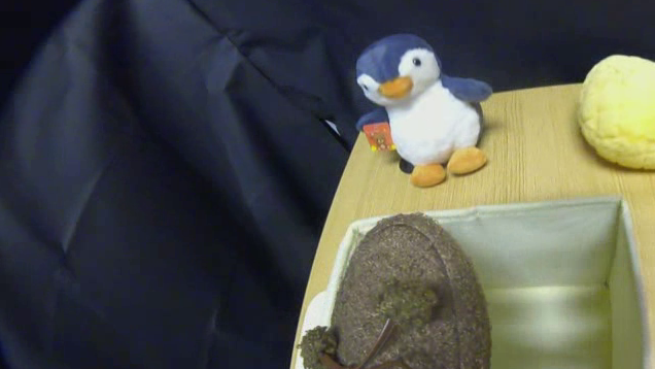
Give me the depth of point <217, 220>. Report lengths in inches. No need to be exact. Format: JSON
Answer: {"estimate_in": 31}
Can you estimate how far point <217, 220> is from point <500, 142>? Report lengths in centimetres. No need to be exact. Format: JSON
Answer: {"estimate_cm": 63}
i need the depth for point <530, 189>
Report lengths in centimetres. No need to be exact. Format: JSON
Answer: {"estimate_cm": 35}
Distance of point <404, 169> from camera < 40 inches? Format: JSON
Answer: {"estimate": true}
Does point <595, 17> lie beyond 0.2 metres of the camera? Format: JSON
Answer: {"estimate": true}
